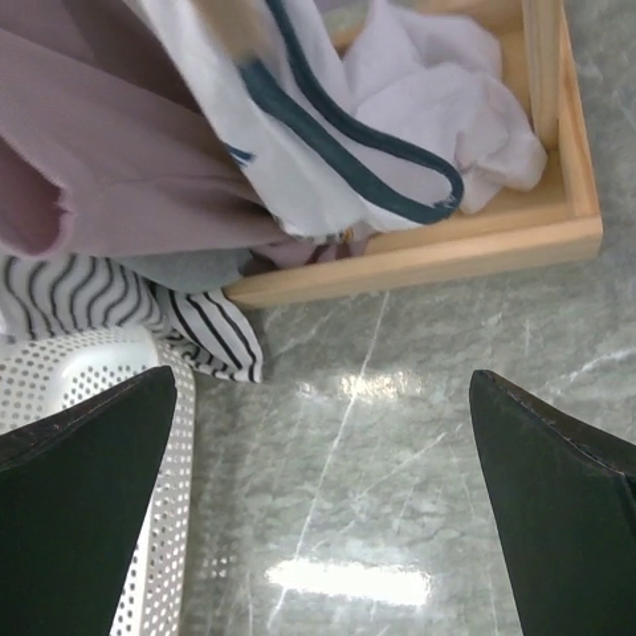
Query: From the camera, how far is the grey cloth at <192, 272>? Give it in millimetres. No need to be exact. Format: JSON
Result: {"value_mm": 412}
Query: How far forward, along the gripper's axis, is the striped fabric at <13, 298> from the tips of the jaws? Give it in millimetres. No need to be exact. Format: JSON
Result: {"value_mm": 110}
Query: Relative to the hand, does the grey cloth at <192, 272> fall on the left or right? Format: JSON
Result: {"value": "left"}
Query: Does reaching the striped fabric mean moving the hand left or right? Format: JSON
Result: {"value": "left"}
